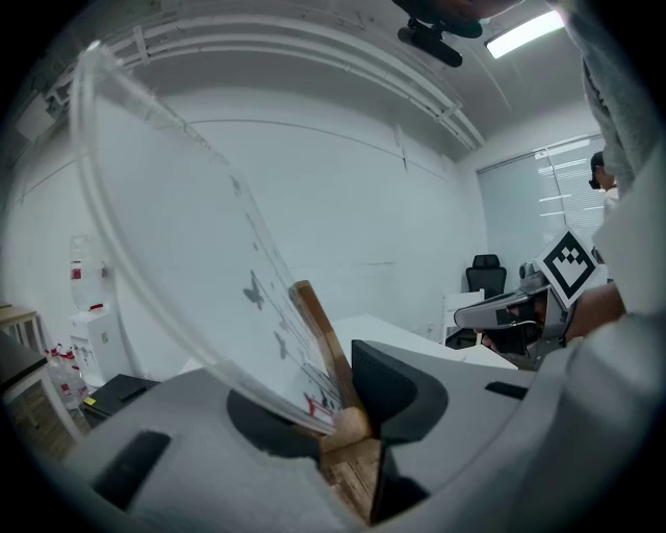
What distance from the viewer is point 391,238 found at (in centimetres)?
127.9

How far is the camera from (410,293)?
1.366 m

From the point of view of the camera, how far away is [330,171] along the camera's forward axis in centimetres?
106.8

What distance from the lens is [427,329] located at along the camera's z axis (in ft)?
4.879

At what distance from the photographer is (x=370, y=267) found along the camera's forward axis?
1.190 meters

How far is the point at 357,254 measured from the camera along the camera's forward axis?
114.4 centimetres

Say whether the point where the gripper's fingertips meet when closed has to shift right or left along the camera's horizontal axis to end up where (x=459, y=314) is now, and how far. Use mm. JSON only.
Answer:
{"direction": "right", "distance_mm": 169}

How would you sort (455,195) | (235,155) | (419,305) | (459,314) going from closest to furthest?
(459,314) < (235,155) < (419,305) < (455,195)

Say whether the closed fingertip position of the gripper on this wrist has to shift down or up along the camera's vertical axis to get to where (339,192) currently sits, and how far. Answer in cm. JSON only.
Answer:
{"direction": "up", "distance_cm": 60.0}

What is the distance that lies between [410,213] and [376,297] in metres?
0.868

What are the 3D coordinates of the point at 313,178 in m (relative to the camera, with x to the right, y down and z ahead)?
(-0.138, -0.617, 1.019)

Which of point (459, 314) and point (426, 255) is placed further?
point (426, 255)

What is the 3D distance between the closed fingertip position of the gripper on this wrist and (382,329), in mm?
699

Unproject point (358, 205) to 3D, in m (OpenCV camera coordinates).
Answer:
(0.193, -0.465, 1.155)

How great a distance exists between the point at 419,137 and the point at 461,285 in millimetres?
2054

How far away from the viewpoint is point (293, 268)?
96.5 centimetres

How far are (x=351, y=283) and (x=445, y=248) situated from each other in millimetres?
1346

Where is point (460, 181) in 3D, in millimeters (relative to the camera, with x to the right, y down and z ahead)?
(2013, -1340, 1911)

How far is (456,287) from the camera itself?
1730 mm

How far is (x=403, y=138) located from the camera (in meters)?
1.413

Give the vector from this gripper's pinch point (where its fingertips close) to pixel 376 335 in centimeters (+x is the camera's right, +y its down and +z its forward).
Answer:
(18.4, 26.1, 55.0)

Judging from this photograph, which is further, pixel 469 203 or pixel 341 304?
pixel 469 203

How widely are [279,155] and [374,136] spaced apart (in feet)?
3.172

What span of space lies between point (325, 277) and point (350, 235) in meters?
0.354

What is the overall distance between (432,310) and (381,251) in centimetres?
96.4

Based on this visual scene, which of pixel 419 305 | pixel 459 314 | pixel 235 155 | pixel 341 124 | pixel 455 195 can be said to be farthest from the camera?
pixel 455 195
